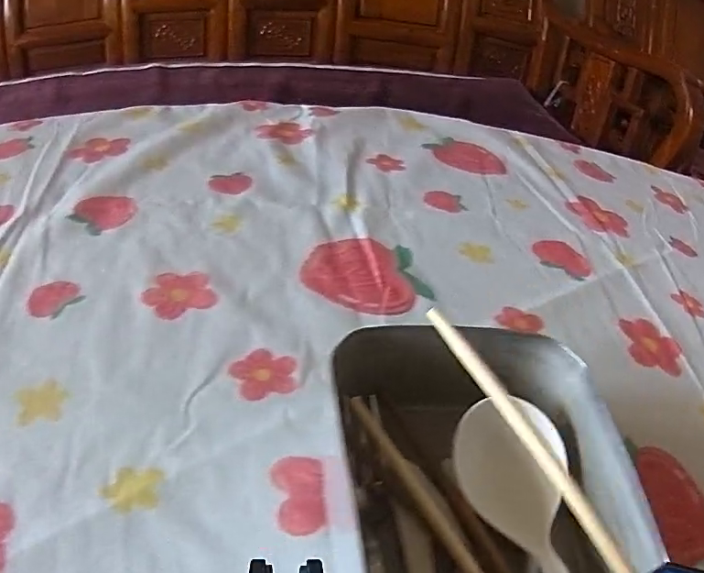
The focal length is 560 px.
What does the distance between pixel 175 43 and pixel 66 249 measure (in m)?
0.914

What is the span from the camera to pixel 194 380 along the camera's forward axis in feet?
0.896

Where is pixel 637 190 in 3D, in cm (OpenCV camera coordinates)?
(32.9, -12.9, 59.3)

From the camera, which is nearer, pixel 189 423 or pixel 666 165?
pixel 189 423

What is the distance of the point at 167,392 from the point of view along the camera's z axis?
0.264 m

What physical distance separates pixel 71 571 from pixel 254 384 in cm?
12.8

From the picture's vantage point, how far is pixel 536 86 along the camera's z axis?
119.7cm

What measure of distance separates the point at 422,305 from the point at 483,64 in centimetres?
104.3

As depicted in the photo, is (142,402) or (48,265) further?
(48,265)

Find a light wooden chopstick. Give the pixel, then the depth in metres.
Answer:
[531,441], 0.222 metres

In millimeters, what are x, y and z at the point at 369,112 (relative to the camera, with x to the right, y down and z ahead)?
(22, -194, 604)

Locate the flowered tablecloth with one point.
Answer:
[67,328]

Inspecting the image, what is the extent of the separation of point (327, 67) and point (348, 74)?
0.173 feet

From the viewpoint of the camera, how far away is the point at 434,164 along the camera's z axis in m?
0.517

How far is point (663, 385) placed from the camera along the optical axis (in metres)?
0.332

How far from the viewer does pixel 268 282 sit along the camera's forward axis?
0.342 m

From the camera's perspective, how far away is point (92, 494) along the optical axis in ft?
0.699

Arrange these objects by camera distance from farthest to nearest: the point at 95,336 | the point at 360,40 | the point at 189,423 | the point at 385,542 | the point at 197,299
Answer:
the point at 360,40 → the point at 197,299 → the point at 95,336 → the point at 189,423 → the point at 385,542

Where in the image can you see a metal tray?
[596, 450]

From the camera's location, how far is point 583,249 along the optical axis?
0.445 meters
